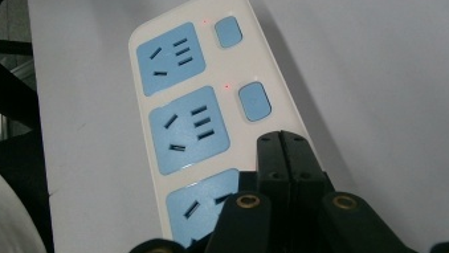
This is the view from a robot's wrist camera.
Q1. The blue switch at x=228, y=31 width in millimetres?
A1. 11 mm.

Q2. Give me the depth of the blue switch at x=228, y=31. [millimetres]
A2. 143 mm.

